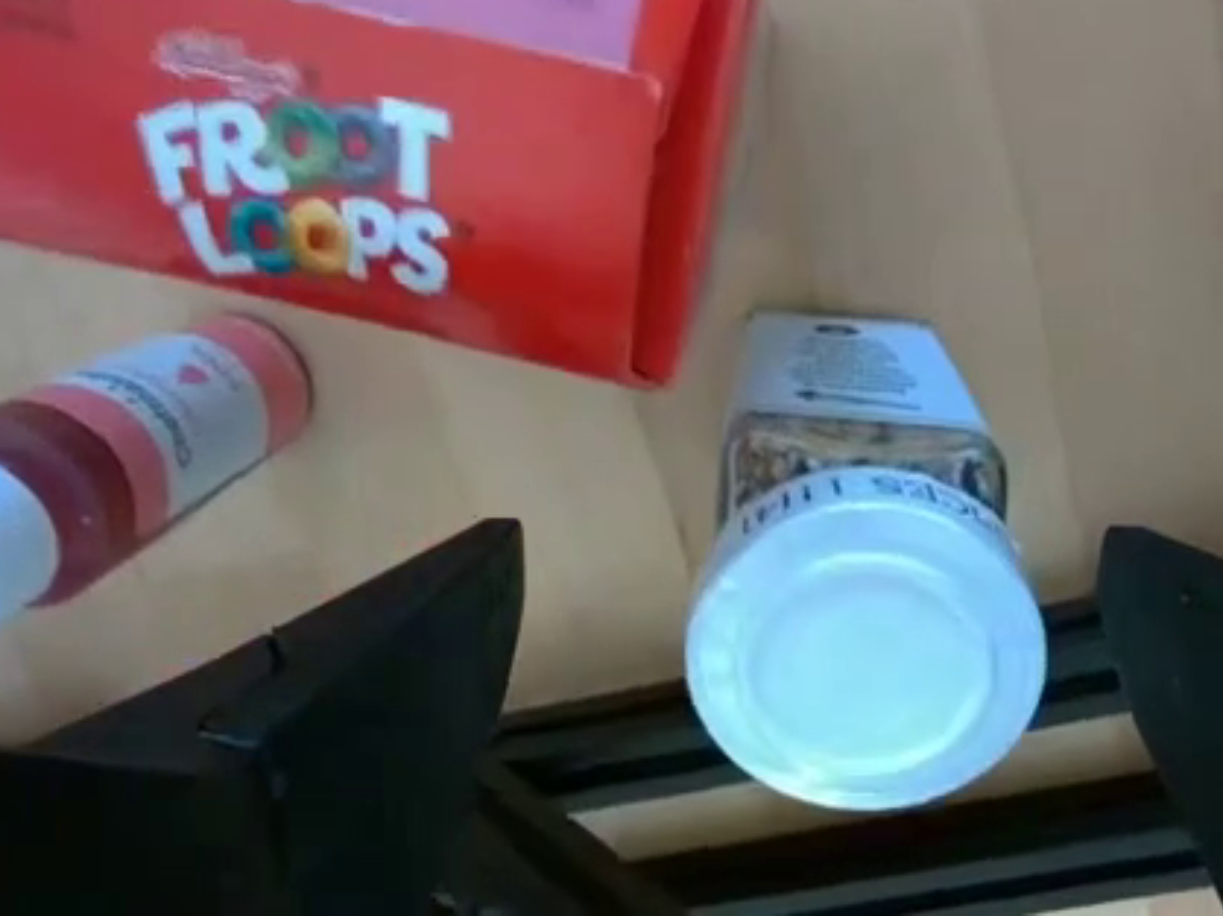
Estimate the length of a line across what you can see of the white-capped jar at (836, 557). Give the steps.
Real size ≈ 3.9 cm
Edges: (719, 535), (1035, 596)
Size in the image = √((1035 - 719)² + (596 - 535)²) = 322 px
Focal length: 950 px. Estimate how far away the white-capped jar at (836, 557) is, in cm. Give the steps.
Distance = focal length · real size / size in the image = 950 · 3.9 / 322 = 11.5 cm
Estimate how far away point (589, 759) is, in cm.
23.3
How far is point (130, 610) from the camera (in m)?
0.25
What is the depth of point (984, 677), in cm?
11.4
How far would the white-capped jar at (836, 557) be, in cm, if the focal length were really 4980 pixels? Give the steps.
Distance = focal length · real size / size in the image = 4980 · 3.9 / 322 = 60.3 cm
